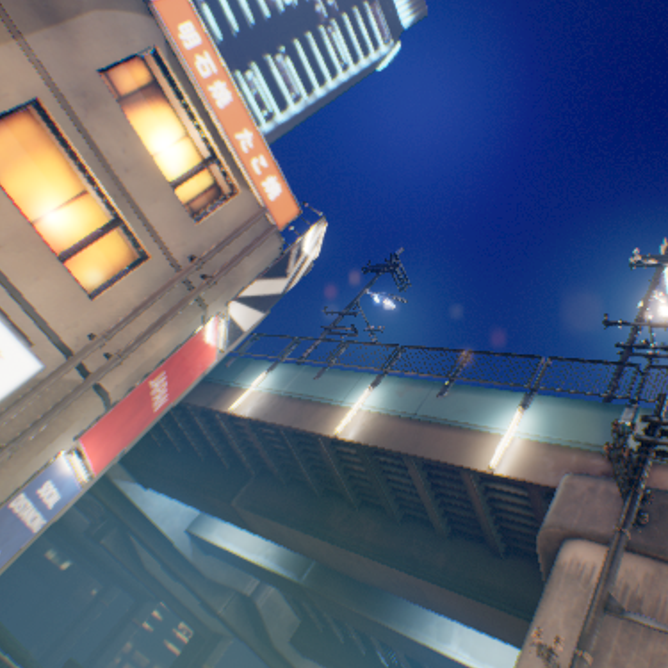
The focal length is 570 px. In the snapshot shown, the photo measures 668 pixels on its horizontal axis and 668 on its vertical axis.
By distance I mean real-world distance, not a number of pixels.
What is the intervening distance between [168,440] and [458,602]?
16.3 m

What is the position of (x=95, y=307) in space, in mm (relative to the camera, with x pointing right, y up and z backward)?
(-4887, 581, -12618)

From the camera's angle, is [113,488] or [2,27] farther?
[113,488]

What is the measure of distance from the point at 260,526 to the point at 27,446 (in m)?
11.5

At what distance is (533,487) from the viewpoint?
12.3m

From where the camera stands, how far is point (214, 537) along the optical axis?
2915 centimetres

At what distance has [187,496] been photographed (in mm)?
25312

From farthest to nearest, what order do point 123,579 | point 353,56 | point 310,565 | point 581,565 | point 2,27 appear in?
point 123,579 → point 353,56 → point 310,565 → point 2,27 → point 581,565

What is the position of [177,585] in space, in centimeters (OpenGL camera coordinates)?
(-1197, -1974, -4769)

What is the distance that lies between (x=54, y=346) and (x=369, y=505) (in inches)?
420

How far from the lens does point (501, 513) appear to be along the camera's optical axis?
14241 millimetres

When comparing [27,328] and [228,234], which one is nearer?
[27,328]

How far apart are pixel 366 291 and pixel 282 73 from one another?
34.3m

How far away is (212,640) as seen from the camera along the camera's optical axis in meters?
51.6

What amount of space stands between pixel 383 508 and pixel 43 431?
10122 mm

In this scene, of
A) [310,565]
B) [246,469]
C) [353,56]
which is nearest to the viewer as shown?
[246,469]

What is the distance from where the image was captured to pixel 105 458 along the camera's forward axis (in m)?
15.0

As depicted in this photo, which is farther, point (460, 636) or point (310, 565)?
point (310, 565)

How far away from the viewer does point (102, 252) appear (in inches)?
521

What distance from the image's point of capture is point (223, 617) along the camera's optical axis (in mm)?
34251

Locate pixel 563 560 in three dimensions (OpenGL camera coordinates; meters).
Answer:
(4.08, -3.98, -9.77)

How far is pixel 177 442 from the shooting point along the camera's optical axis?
26082mm

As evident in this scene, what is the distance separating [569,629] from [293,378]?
12.6m
